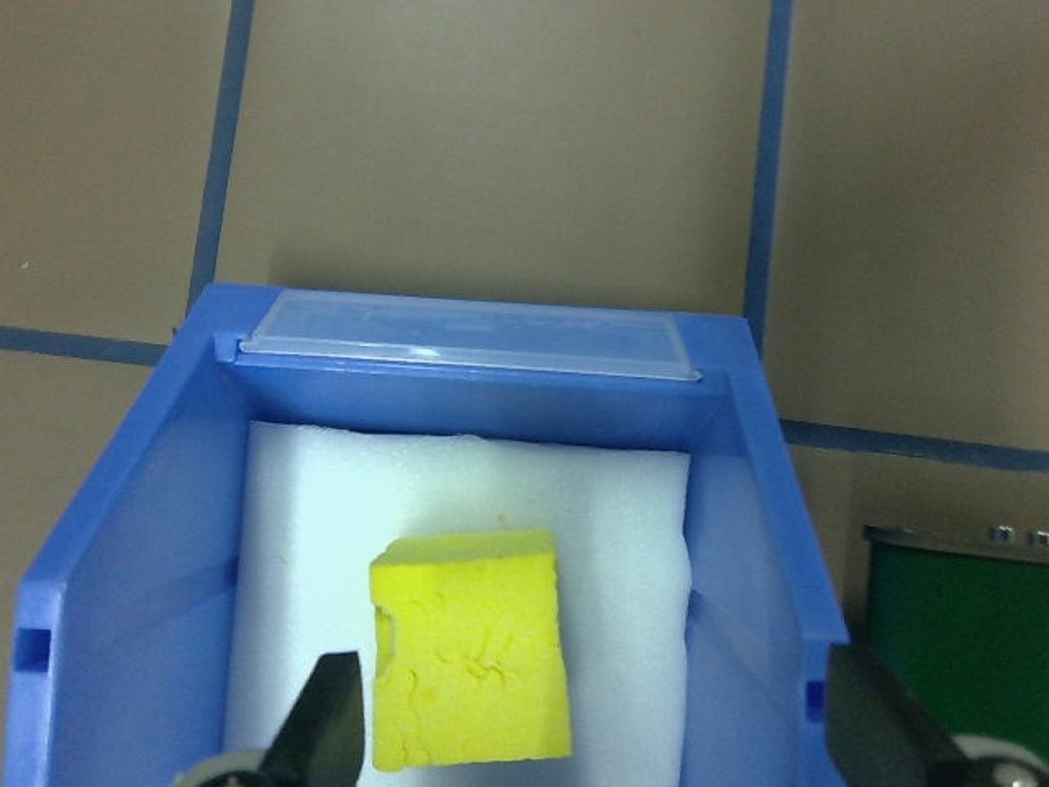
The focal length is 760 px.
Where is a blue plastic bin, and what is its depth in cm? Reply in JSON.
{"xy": [125, 597], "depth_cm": 21.5}
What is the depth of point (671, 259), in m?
0.33
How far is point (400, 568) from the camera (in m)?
0.23
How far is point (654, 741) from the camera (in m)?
0.29
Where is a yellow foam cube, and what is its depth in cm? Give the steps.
Position in the image: (471, 687)
Edge pixels: (379, 655), (559, 641)
Span in pixels = √((559 − 379)² + (655 − 641)²) = 181 px
Real span ≈ 5.5 cm
Distance = focal length × real span / span in pixels = 760 × 5.5 / 181 = 23.1 cm
